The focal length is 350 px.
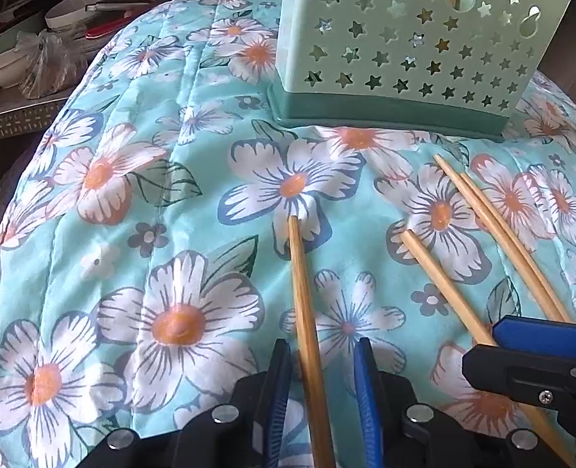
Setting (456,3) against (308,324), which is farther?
(456,3)

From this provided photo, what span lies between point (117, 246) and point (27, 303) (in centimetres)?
5.1

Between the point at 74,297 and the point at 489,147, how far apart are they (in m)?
0.258

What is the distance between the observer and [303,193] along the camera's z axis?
163 millimetres

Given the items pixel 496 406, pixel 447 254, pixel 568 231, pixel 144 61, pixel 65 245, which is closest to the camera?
pixel 496 406

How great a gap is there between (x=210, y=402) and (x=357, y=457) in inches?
2.09

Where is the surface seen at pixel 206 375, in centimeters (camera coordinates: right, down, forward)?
(-2.9, 4.8, 11.0)

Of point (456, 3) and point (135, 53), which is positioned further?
point (135, 53)

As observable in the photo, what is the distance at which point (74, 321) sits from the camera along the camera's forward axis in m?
0.117

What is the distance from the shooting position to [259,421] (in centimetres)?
7.6

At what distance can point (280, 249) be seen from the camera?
144 mm

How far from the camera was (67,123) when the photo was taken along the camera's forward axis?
18.8 centimetres

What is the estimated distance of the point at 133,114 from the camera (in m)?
0.184

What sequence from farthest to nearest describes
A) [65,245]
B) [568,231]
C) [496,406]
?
[568,231]
[65,245]
[496,406]

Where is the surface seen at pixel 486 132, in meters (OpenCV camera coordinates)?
(0.150, -0.082, 0.228)

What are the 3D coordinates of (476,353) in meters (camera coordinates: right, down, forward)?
(0.070, 0.044, 0.110)

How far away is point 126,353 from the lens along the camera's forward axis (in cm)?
11.3

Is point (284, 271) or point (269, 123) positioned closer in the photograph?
point (284, 271)

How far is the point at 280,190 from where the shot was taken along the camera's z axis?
16.3cm

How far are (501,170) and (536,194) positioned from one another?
0.030 metres

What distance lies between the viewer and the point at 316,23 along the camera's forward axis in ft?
0.507

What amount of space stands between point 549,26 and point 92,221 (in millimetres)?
294

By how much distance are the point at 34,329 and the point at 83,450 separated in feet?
0.184
